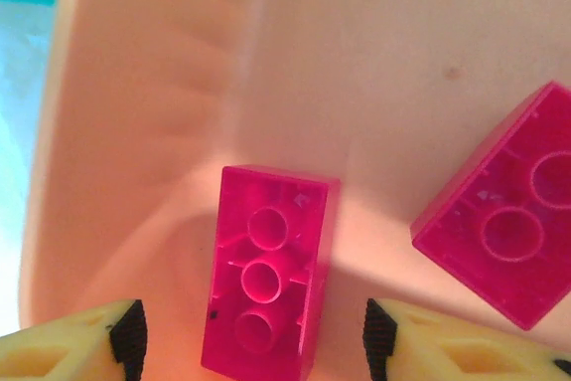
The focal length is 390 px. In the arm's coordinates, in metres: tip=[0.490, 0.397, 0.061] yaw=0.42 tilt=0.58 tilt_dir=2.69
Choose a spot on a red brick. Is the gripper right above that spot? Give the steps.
Red brick: at (268, 277)
Going straight down, the gripper lands at: (283, 293)
Gap right in the image ≈ -0.005 m
Gap up in the image ≈ 0.003 m
Image right, in the arm's axes = (cos(yaw), sin(yaw)) = (cos(0.42), sin(0.42)) = (0.913, 0.408)
Image up, in the arm's axes = (-sin(yaw), cos(yaw)) = (-0.408, 0.913)
Move = gap right × image right + gap up × image up = -0.005 × (0.913, 0.408) + 0.003 × (-0.408, 0.913) = (-0.006, 0.001) m
New position = tip + move = (0.490, 0.397) + (-0.006, 0.001) = (0.484, 0.398) m
Length of the move = √((-0.006)² + 0.001²) = 0.006 m
Lined up (within 0.02 m)? 0.006 < 0.02, so yes
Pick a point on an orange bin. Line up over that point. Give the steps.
Orange bin: at (134, 78)
Going straight down, the gripper lands at: (283, 293)
Gap right in the image ≈ -0.034 m
Gap up in the image ≈ 0.060 m
Image right, in the arm's axes = (cos(yaw), sin(yaw)) = (cos(0.42), sin(0.42)) = (0.913, 0.408)
Image up, in the arm's axes = (-sin(yaw), cos(yaw)) = (-0.408, 0.913)
Move = gap right × image right + gap up × image up = -0.034 × (0.913, 0.408) + 0.060 × (-0.408, 0.913) = (-0.056, 0.041) m
New position = tip + move = (0.490, 0.397) + (-0.056, 0.041) = (0.434, 0.438) m
Length of the move = √((-0.056)² + 0.041²) = 0.069 m
Lined up to begin with (within 0.02 m)? 0.069 ≥ 0.02, so no
